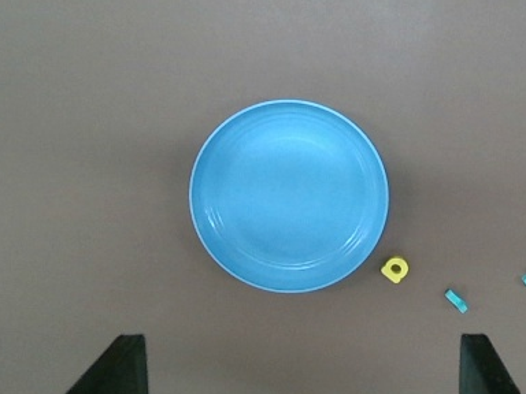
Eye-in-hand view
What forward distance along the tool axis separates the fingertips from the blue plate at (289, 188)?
15.1 inches
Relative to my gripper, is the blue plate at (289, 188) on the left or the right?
left
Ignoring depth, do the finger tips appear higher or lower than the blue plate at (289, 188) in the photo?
lower
